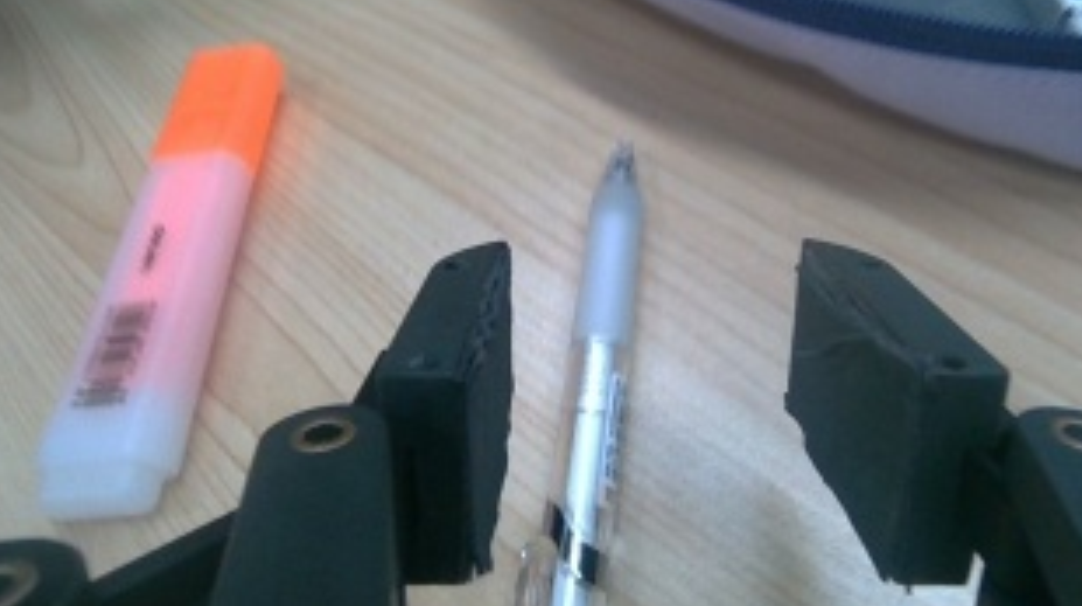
[INFO] true width of the orange highlighter located at column 120, row 425: 2.4 centimetres
